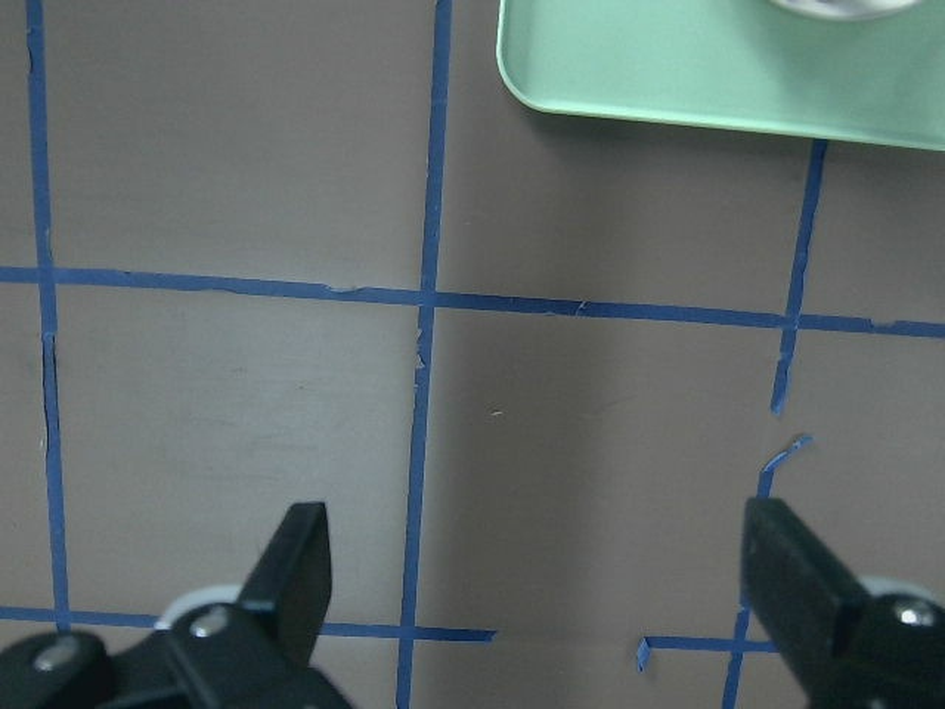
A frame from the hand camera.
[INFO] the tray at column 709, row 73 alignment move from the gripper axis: right by 11.7 cm; up by 15.0 cm
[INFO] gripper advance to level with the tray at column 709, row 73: 29.7 cm
